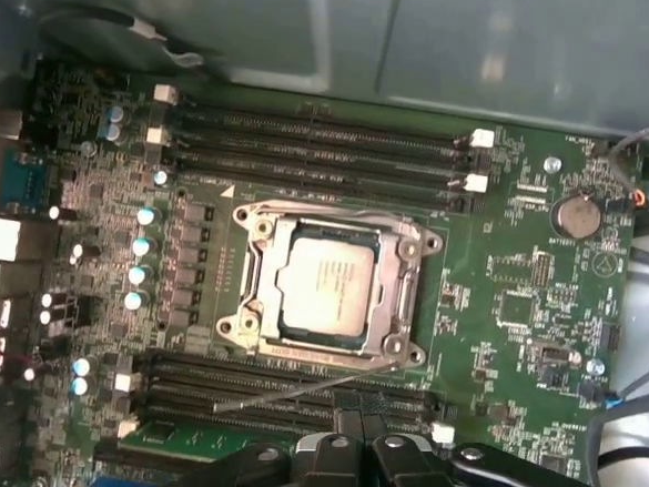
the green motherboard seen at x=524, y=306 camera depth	8.5 inches
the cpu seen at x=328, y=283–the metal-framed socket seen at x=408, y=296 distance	1.5 inches
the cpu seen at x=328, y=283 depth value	8.3 inches
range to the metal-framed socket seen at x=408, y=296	8.3 inches
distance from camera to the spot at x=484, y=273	8.5 inches
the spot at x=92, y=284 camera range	8.8 inches
